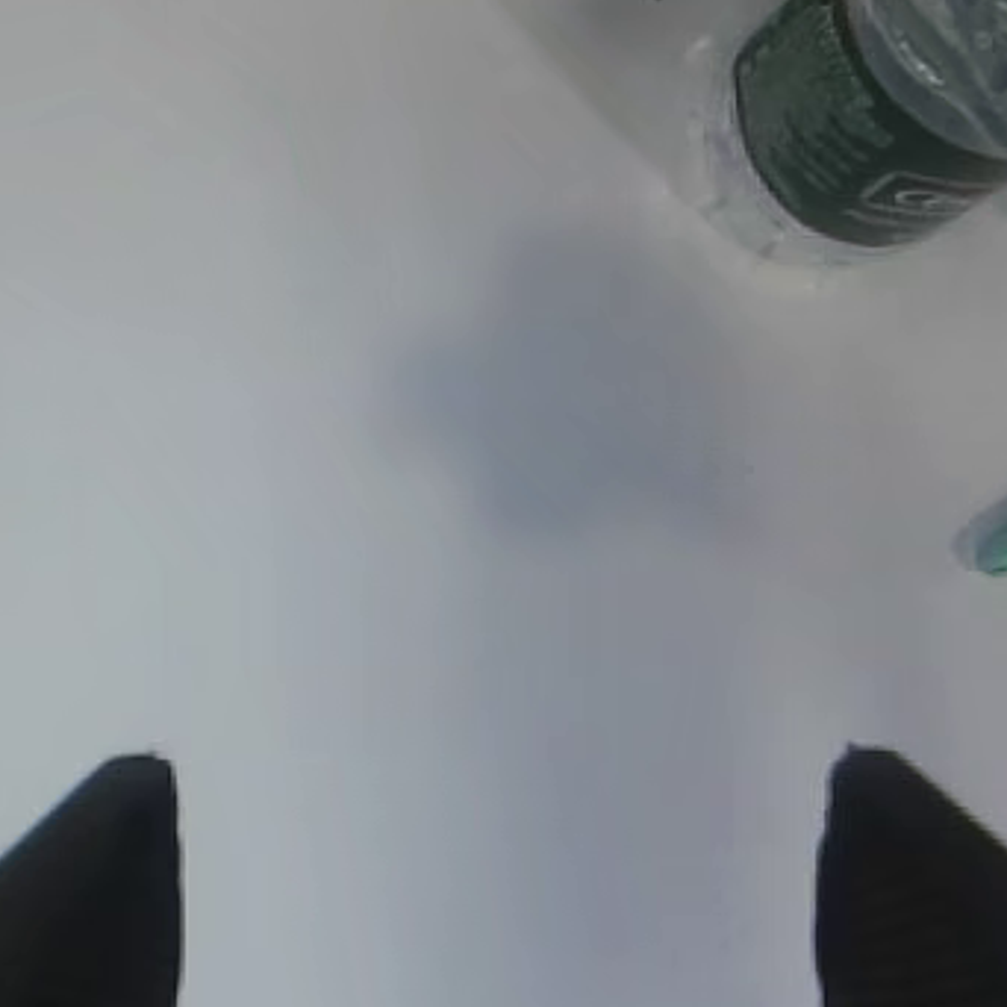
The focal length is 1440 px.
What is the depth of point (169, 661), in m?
0.30
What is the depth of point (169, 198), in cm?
31.1
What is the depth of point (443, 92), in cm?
32.6
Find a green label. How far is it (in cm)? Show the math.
Position in the image: (837, 148)
Edge pixels: (771, 20), (942, 223)
Size in the image = sqrt((942 - 771)^2 + (223 - 20)^2) = 265 px
Real size: about 5.2 cm
Depth = focal length * real size / size in the image = 1440 * 5.2 / 265 = 28.3 cm
